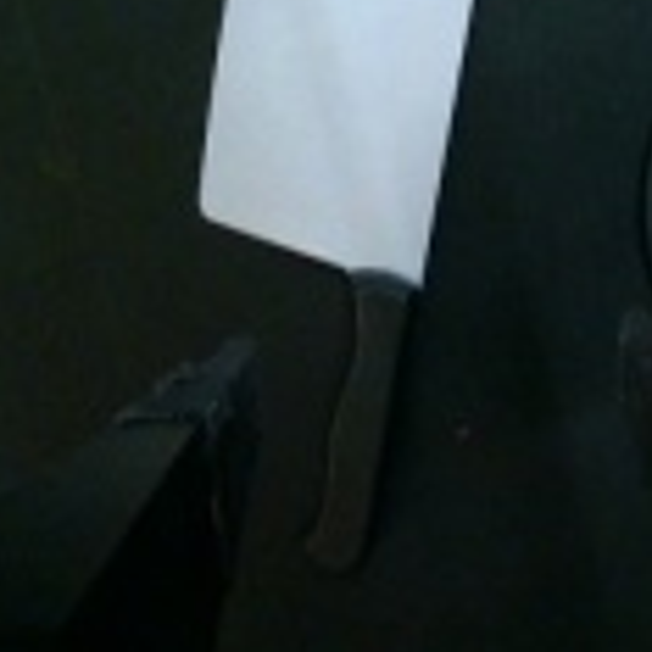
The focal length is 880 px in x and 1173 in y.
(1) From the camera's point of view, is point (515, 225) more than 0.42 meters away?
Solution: no
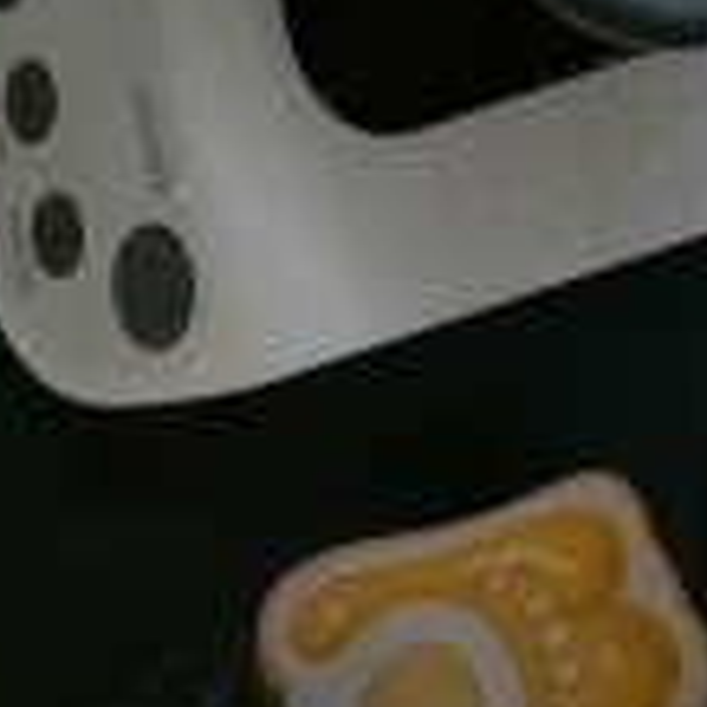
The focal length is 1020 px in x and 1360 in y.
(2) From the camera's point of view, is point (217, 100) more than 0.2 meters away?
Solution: no
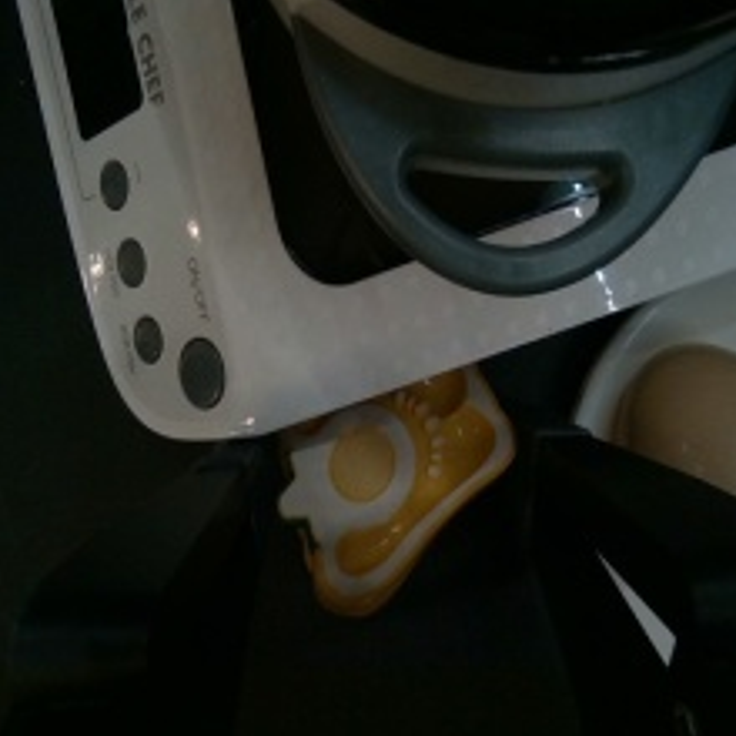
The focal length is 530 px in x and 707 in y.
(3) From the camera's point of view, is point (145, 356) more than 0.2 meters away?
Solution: no
